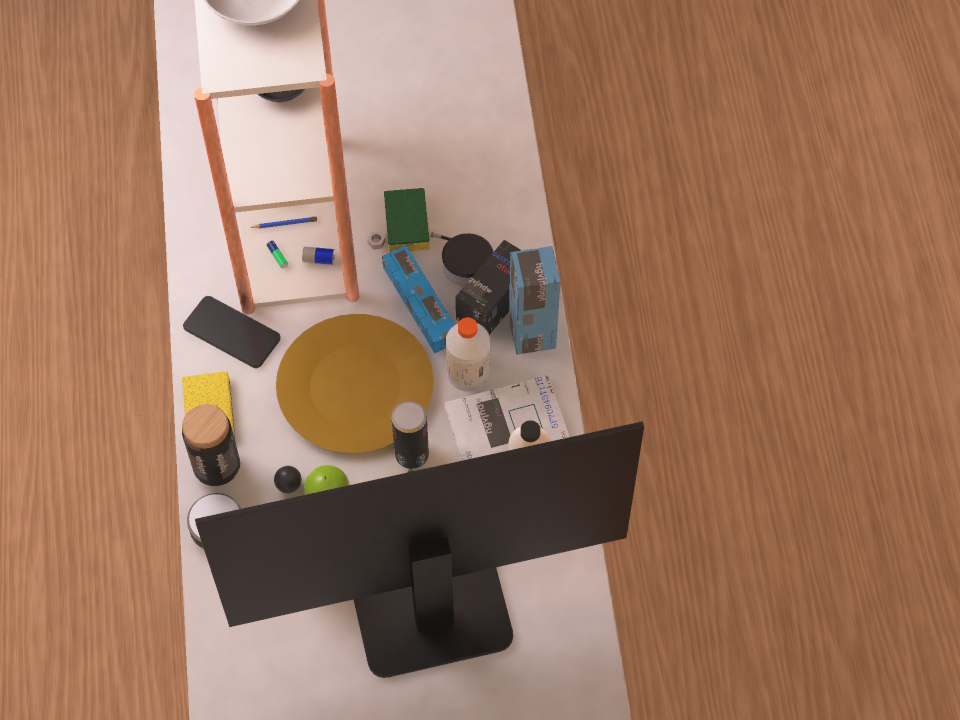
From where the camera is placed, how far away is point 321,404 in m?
3.048

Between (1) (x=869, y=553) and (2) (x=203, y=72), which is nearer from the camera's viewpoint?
(2) (x=203, y=72)

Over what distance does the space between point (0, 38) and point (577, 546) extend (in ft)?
6.889

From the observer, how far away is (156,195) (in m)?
4.017

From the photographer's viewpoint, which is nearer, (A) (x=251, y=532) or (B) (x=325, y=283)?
(A) (x=251, y=532)

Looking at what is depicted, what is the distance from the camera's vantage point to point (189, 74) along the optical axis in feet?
11.038

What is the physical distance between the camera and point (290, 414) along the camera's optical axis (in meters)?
3.028

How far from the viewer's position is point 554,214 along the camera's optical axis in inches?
157.15

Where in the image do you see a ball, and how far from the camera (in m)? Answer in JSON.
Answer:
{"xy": [287, 479], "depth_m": 2.945}

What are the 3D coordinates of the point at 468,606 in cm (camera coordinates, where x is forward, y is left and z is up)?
(287.8, 1.7, -36.8)

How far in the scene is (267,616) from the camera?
2736mm

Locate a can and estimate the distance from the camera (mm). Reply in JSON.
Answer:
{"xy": [464, 256], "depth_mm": 3143}

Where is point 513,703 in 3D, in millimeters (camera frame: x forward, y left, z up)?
(2816, -49, -502)

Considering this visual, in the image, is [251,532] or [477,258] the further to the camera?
[477,258]

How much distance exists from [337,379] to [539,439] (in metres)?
0.384

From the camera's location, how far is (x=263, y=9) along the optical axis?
2.690 m

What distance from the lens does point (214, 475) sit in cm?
294.5

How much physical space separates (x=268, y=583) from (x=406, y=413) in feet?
1.270

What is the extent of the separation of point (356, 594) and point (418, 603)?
0.090 m
